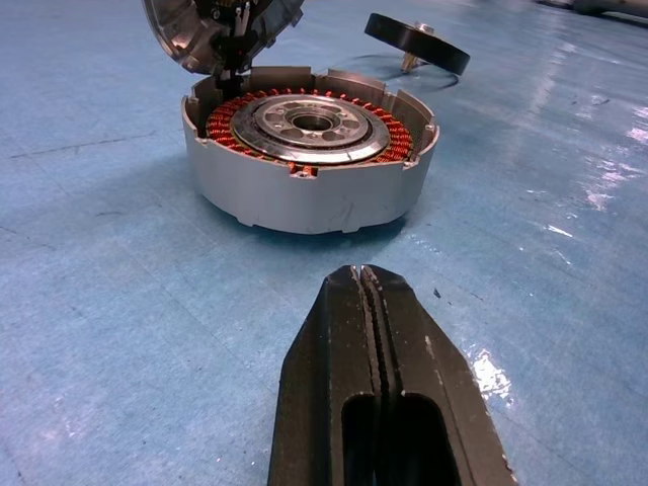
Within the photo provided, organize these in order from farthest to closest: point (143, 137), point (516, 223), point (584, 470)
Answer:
point (143, 137) → point (516, 223) → point (584, 470)

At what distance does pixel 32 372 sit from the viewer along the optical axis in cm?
9.5

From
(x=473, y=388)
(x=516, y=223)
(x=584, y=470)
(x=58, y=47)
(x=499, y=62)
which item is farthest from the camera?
(x=499, y=62)

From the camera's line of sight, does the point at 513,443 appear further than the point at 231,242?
No

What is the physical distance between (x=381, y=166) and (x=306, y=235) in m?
0.039

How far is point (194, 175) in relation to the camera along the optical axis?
0.147m

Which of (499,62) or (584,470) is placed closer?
(584,470)

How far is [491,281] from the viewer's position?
5.39 inches

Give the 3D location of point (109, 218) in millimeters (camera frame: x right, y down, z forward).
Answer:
(-76, -10, 142)

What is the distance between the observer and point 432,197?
177 millimetres

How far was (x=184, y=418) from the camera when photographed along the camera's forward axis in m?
0.090

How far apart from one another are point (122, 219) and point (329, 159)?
77 mm

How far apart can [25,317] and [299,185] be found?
8.3cm

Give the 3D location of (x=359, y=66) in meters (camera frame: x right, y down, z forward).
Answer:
(0.031, -0.148, 0.327)

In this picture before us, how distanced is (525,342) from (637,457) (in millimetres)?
35

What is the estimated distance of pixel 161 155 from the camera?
18.1cm

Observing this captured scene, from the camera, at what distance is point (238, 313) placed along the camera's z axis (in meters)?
0.115

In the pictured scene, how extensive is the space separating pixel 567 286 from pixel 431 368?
4.05 inches

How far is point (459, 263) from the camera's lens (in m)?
0.143

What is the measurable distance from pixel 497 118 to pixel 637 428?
215mm

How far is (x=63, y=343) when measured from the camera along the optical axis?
101mm

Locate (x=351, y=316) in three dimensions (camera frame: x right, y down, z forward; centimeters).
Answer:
(0.5, 1.3, 7.5)

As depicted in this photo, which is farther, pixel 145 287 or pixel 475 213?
pixel 475 213
